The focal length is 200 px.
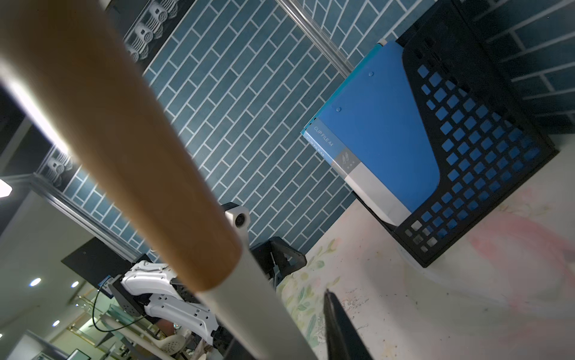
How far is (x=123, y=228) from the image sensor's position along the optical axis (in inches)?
30.95

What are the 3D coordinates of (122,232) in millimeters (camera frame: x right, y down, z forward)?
(-656, 169, 789)

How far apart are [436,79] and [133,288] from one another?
707mm

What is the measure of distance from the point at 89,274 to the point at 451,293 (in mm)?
1167

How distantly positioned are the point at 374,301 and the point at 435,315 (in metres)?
0.113

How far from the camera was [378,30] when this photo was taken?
0.492 meters

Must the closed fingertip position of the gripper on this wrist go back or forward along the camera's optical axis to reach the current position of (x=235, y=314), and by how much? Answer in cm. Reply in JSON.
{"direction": "back", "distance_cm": 4.3}

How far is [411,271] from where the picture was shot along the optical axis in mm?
372

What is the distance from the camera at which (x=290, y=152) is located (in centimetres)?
76.3

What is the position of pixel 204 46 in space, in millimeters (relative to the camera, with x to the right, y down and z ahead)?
(-289, -440, 679)

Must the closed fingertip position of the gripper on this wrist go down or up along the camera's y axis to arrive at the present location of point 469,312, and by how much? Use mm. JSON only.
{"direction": "down", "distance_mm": 105}

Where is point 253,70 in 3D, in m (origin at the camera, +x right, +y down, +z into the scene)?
(-0.129, -0.378, 0.703)

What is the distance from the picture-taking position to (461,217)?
0.334 metres

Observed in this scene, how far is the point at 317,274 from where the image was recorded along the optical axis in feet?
2.007

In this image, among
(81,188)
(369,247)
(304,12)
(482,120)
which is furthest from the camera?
(81,188)

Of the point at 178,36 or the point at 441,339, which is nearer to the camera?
the point at 441,339

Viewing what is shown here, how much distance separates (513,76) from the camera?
0.346m

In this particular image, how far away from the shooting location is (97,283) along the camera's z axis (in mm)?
808

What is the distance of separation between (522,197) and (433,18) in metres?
0.280

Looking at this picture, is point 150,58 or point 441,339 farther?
point 150,58

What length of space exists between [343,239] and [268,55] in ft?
2.053

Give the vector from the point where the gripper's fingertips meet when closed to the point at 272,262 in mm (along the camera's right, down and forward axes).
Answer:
(-30, 65, 236)

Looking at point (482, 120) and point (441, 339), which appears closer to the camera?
point (441, 339)

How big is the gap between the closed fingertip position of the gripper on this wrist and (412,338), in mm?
316

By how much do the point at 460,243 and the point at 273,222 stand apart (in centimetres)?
59.0

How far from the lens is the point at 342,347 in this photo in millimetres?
67

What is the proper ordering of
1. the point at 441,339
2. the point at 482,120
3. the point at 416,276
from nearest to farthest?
the point at 441,339 → the point at 482,120 → the point at 416,276
